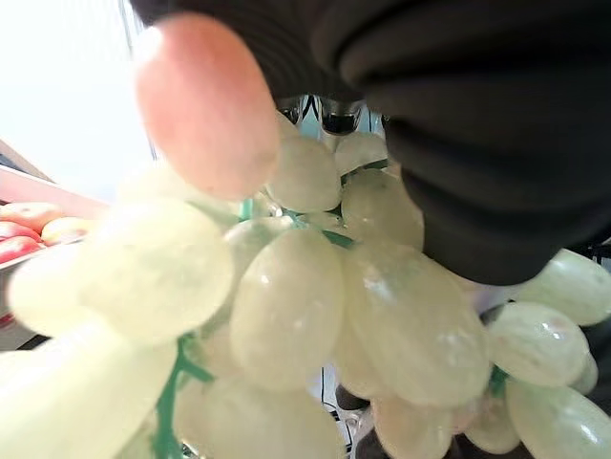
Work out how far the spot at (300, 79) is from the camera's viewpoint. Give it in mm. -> Roughly 65 millimeters.
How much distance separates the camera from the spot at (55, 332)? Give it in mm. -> Roughly 74 millimeters.
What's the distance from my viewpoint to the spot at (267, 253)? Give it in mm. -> Roughly 78 millimeters.
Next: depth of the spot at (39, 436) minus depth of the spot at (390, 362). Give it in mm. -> Roughly -22 millimeters.
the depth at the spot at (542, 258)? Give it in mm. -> Roughly 65 millimeters.
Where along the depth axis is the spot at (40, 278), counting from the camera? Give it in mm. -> Roughly 74 millimeters.
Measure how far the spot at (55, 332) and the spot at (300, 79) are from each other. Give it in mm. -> Roughly 83 millimeters.
